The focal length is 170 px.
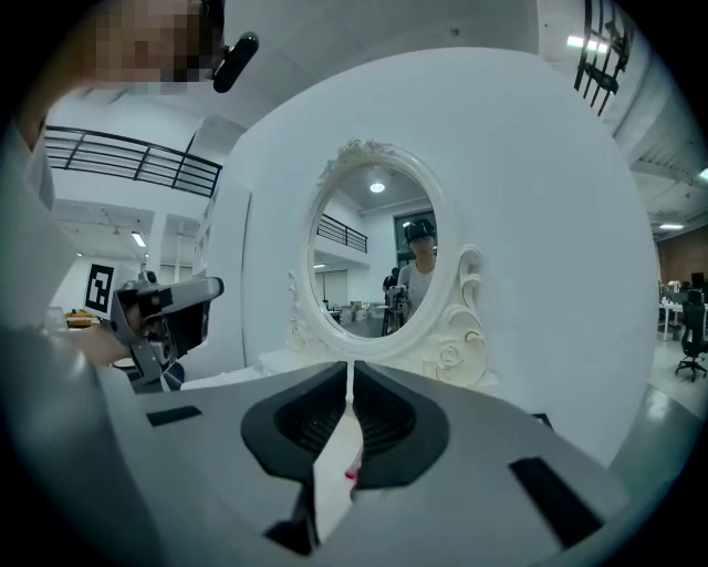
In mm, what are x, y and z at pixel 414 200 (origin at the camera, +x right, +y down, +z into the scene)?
(157, -216, 413)

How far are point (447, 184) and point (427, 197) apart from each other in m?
0.060

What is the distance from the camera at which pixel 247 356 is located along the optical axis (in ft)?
3.220

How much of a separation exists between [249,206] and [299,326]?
1.061 m

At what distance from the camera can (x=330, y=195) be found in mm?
578

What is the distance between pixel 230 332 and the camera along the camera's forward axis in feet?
3.103

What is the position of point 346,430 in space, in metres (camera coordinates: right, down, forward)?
(-0.021, 0.351, 0.317)

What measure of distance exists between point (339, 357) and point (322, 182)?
1.984 feet

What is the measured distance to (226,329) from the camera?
925 mm

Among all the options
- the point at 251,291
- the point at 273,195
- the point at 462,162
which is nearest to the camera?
the point at 462,162

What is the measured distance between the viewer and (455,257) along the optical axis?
1.071 feet

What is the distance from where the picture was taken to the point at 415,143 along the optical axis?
0.386m

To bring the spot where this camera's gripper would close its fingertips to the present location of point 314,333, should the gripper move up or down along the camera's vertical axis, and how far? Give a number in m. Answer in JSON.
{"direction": "down", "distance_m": 0.131}

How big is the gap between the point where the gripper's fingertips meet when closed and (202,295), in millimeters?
182

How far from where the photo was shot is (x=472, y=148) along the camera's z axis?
308mm

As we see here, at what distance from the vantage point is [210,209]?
40.17 inches

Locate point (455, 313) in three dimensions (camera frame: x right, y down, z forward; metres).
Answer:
(0.211, 0.070, 0.322)

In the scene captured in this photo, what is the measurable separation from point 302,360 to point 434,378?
16.66 inches

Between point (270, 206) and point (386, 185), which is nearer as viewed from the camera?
point (386, 185)

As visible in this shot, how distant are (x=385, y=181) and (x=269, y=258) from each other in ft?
2.206

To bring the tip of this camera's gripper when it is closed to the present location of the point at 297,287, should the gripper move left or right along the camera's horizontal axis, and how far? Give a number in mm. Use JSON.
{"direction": "left", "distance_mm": 219}

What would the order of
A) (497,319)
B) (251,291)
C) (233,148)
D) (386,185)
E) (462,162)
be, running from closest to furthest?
(497,319) < (462,162) < (386,185) < (251,291) < (233,148)

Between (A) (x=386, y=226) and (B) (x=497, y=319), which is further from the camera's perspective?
(A) (x=386, y=226)

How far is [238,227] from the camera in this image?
1024 millimetres

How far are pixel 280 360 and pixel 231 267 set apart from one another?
828mm

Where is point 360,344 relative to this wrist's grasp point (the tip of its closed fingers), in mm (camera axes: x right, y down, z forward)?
(19, 124, 341)

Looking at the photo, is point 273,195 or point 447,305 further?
point 273,195
